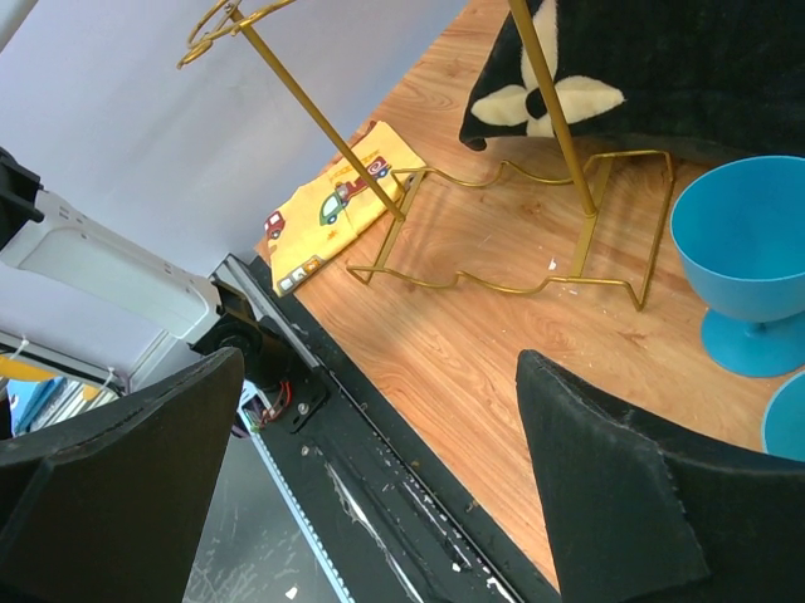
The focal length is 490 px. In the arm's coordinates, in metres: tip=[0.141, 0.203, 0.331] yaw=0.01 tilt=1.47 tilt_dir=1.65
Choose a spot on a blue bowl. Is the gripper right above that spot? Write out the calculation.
Blue bowl: at (738, 219)
Going straight down, the gripper lands at: (602, 518)
Error right in the image ~ 0.143 m
Error up in the image ~ 0.149 m
Image right, in the arm's axes = (cos(yaw), sin(yaw)) = (cos(0.01), sin(0.01)) = (1.000, 0.010)
Image up, in the arm's axes = (-sin(yaw), cos(yaw)) = (-0.010, 1.000)
Move = error right * image right + error up * image up = 0.143 * (1.000, 0.010) + 0.149 * (-0.010, 1.000) = (0.142, 0.150) m
Target = tip + move = (0.141, 0.203) + (0.142, 0.150) = (0.283, 0.353) m
Length of the move = sqrt(0.142**2 + 0.150**2) = 0.207 m
Lined up (within 0.02 m)? 0.207 >= 0.02, so no
